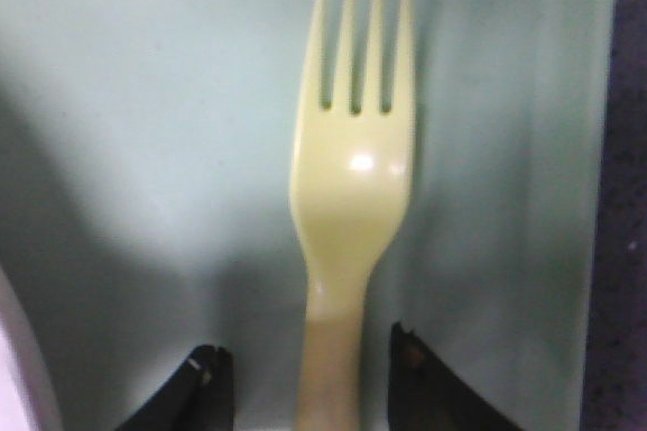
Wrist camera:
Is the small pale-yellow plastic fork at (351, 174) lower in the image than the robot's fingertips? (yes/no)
no

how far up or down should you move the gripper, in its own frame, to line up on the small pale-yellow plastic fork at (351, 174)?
up by 0.042 m

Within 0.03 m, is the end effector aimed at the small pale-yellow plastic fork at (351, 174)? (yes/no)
no

